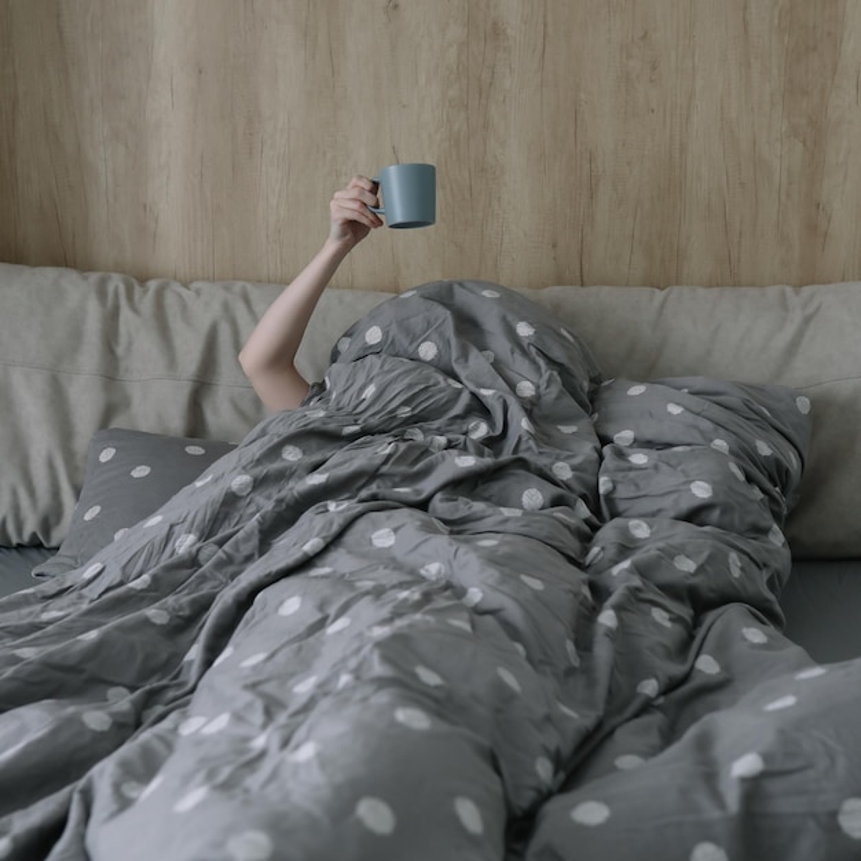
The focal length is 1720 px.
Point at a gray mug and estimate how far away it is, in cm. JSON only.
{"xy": [407, 194], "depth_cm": 254.3}
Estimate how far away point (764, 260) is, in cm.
311.7
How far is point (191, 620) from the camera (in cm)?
216.9
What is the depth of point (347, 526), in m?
2.236
